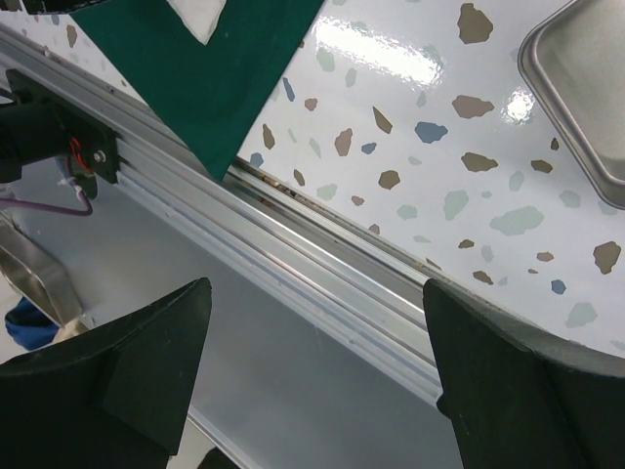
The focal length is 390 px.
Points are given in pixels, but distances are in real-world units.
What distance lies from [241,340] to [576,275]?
1.192 feet

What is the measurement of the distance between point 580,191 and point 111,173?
44.9 cm

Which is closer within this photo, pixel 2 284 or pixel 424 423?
pixel 424 423

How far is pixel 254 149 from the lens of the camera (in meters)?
0.31

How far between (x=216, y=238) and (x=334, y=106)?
0.20m

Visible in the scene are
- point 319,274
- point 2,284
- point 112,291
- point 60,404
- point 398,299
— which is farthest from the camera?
point 2,284

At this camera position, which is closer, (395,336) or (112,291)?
(395,336)

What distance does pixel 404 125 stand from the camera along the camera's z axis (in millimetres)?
228

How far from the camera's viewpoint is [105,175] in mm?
450

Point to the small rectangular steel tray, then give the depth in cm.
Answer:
(586, 78), 17.0 cm

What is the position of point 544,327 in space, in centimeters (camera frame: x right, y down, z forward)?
(14.1, 5.5, 23.9)

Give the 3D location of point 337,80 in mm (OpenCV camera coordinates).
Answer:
(11, -100, 239)

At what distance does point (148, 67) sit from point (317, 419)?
1.342 feet

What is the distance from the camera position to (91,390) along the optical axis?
7.1 centimetres

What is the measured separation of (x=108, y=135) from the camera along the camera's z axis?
1.337 feet

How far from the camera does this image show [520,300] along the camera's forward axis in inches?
9.41

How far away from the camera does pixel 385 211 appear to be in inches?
10.44

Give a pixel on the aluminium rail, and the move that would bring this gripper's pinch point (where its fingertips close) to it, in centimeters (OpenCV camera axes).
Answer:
(322, 264), offset (0.4, 0.2, 17.6)

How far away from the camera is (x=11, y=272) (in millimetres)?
860
